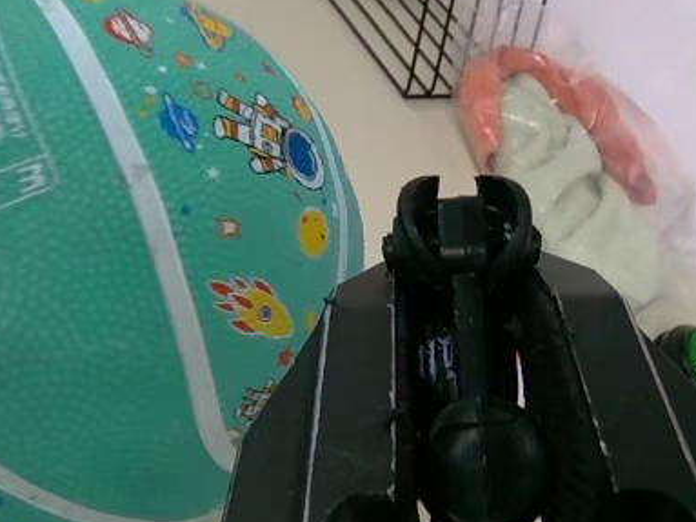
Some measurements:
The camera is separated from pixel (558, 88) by 53.2 centimetres.
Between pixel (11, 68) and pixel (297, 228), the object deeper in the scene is pixel (297, 228).
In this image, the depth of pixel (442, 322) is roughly 8.4 centimetres.
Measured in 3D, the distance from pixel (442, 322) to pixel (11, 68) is 9.9 centimetres.
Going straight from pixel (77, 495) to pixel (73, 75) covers 8.0 centimetres.
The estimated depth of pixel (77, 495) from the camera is 14.2 centimetres.
